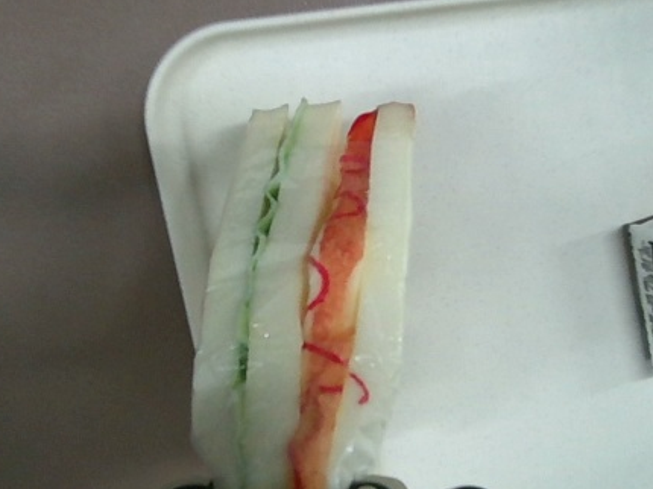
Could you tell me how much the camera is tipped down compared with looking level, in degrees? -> 74 deg
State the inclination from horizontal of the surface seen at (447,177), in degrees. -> 1 deg
